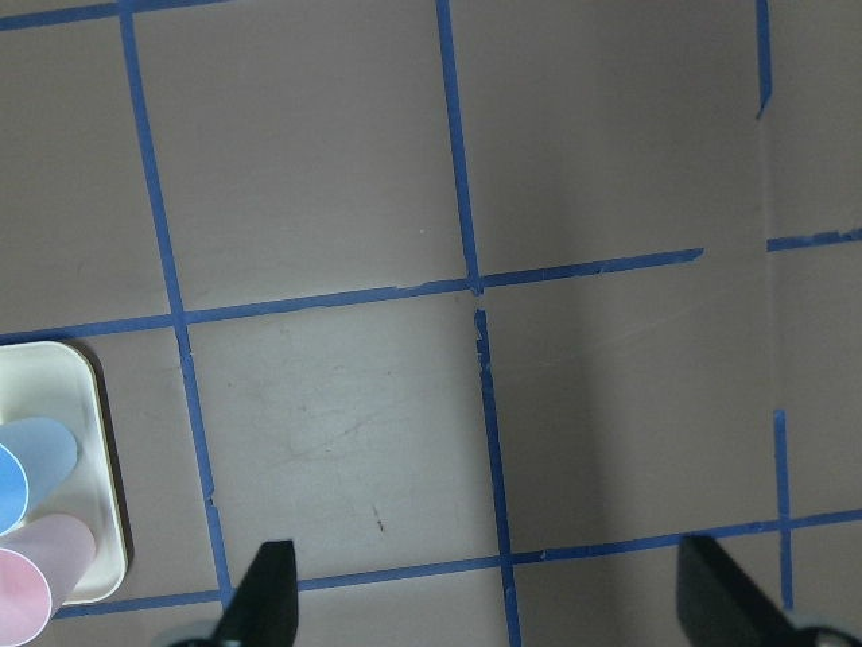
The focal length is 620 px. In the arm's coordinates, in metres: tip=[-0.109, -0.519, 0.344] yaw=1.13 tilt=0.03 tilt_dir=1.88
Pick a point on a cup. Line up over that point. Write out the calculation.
Cup: at (46, 556)
Going straight down, the gripper lands at: (442, 358)
Offset right in the image ~ -0.302 m
Offset up in the image ~ -0.134 m
Image right, in the arm's axes = (cos(yaw), sin(yaw)) = (cos(1.13), sin(1.13)) = (0.427, 0.904)
Image up, in the arm's axes = (-sin(yaw), cos(yaw)) = (-0.904, 0.427)
Move = offset right * image right + offset up * image up = -0.302 * (0.427, 0.904) + (-0.134) * (-0.904, 0.427) = (-0.008, -0.330) m
Goal = tip + move = (-0.109, -0.519) + (-0.008, -0.330) = (-0.117, -0.849) m
Distance to move = sqrt((-0.008)**2 + (-0.330)**2) = 0.330 m
Already lined up (within 0.02 m)? 0.330 >= 0.02, so no
